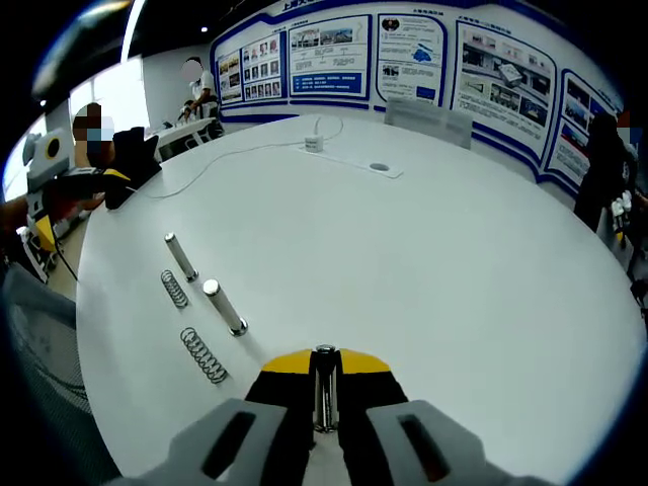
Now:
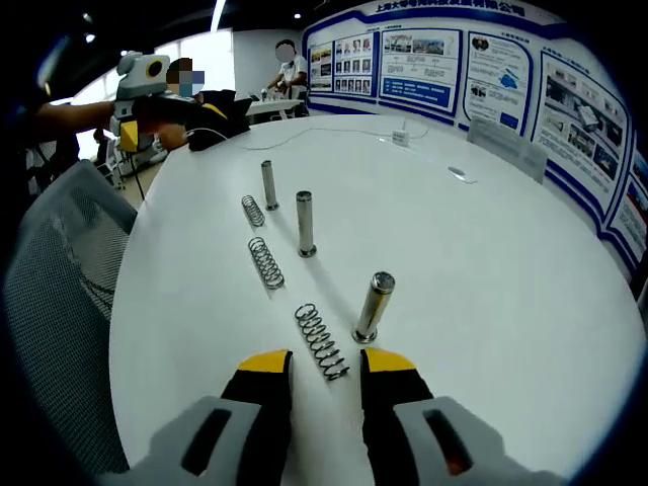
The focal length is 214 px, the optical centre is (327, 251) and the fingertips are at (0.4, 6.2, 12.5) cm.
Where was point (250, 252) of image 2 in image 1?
[185, 345]
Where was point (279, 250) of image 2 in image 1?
[212, 334]
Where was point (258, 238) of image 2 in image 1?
[188, 329]
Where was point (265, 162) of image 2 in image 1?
[169, 237]
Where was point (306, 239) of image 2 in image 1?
[232, 319]
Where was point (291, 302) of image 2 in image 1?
[240, 390]
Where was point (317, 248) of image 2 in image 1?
[246, 324]
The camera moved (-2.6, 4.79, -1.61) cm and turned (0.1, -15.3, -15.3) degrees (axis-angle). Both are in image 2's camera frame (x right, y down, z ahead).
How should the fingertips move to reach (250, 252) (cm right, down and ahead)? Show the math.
Match in image 1: (185, 345)
Lens distortion: too large to triangulate
Estimated depth ≈ 18.9 cm
Right of the camera ≈ -7.1 cm
Down from the camera ≈ 0.1 cm
From the fingertips = (right, down, depth) - fingertips = (-7.1, 0.1, 18.9) - (0.4, 6.2, 12.5) = (-7.5, -6.1, 6.4) cm
Between the fingers? no
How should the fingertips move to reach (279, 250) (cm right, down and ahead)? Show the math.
Match in image 1: (212, 334)
Lens distortion: too large to triangulate
Estimated depth ≈ 19.2 cm
Right of the camera = (x - centre x) × depth / focal length = (279 - 327) × 19.2 / 214 = -4.3 cm
Down from the camera = (y - centre y) × depth / focal length = (250 - 251) × 19.2 / 214 = -0.1 cm
From the fingertips = (right, down, depth) - fingertips = (-4.3, -0.1, 19.2) - (0.4, 6.2, 12.5) = (-4.7, -6.3, 6.7) cm
Between the fingers? no
